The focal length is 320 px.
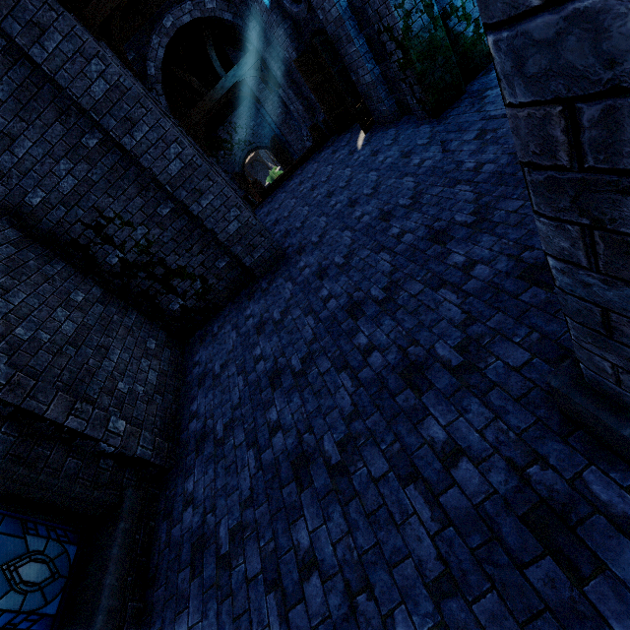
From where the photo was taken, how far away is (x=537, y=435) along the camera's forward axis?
2.20 m

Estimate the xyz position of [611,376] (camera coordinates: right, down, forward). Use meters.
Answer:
(1.42, 0.29, 1.50)

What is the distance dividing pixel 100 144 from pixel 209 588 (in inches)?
271

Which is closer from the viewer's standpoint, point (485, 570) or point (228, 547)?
point (485, 570)

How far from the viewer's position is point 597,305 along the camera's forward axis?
122 centimetres

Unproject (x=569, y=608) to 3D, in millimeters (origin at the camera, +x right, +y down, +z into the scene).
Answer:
(1335, 1541, 1652)

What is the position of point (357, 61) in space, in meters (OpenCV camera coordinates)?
(1.06, -6.25, 7.77)

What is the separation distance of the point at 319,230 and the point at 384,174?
71.1 inches

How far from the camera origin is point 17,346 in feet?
13.5

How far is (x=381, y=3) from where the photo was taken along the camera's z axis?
5836 mm

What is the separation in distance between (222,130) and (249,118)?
1968mm

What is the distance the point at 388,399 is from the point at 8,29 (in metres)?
7.29

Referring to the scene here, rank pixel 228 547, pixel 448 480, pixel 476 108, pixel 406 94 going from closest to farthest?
1. pixel 448 480
2. pixel 228 547
3. pixel 476 108
4. pixel 406 94

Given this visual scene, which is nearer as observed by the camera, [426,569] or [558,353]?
[426,569]

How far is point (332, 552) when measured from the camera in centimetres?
256

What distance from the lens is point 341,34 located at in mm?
7551

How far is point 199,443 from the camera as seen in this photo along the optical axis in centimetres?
469

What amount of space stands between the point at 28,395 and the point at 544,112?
16.8 feet

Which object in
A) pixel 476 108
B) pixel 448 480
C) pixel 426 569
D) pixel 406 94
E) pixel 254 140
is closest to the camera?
pixel 426 569

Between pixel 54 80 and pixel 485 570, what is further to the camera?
pixel 54 80

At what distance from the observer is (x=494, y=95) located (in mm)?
5902

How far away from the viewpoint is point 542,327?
2.65 metres

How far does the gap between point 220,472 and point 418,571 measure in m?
2.69
